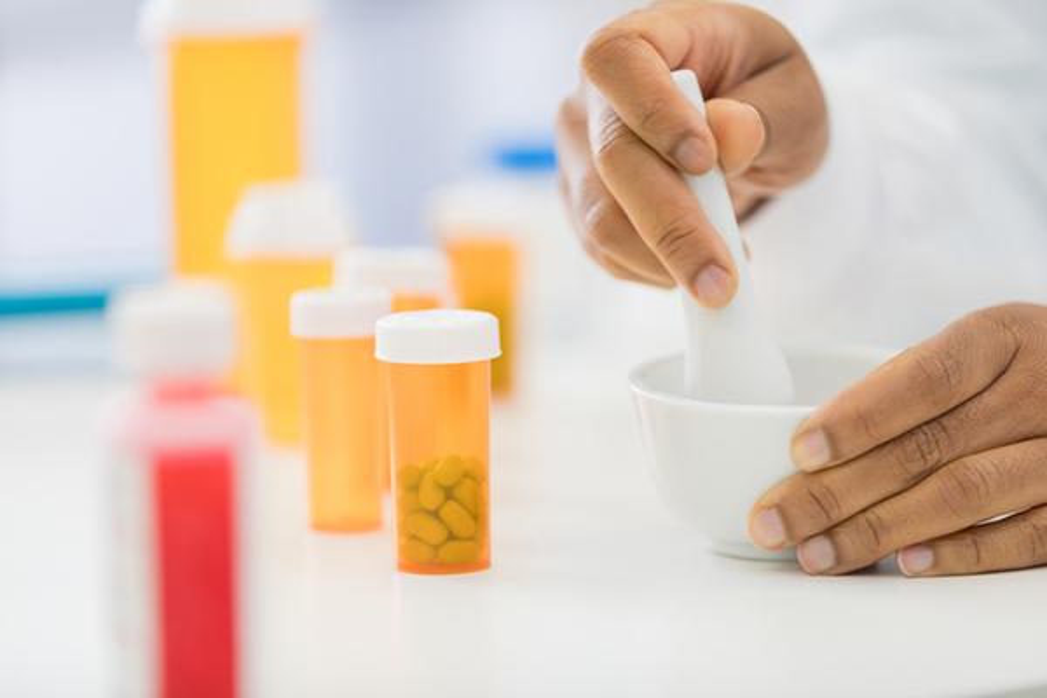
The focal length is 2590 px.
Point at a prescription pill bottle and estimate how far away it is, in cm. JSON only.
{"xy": [438, 437], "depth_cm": 73.3}
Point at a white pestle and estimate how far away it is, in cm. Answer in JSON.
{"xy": [739, 325], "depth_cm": 73.2}
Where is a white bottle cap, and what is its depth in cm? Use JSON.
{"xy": [288, 220], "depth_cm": 91.7}
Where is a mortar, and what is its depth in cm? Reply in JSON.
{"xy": [732, 438], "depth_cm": 71.8}
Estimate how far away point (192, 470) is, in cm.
58.4
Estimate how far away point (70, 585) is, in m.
0.756
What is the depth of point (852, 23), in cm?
102.9
